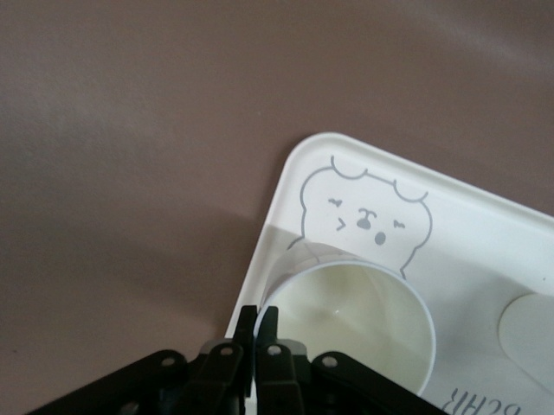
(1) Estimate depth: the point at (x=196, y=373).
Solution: approximately 10.5 cm
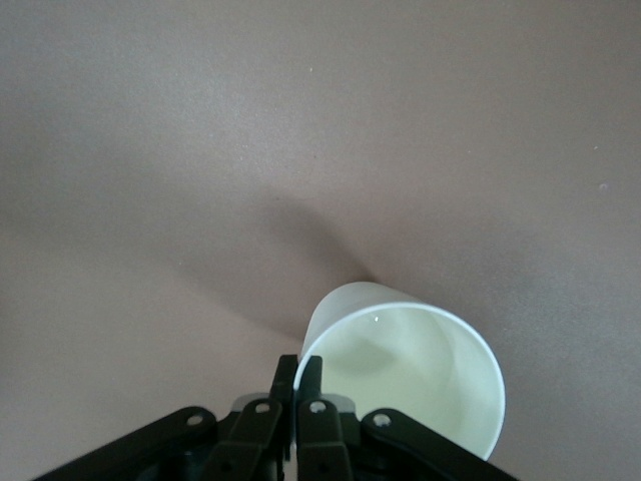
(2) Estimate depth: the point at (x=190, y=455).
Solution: approximately 10.6 cm
